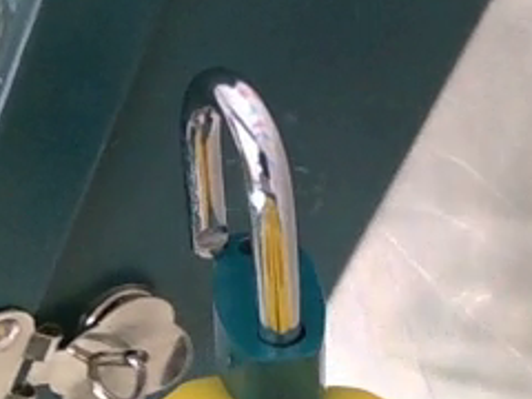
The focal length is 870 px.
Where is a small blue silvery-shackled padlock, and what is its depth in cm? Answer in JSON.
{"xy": [267, 291], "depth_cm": 8.2}
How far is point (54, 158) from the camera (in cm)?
9.9
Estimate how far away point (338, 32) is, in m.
0.118
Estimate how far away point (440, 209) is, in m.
0.139
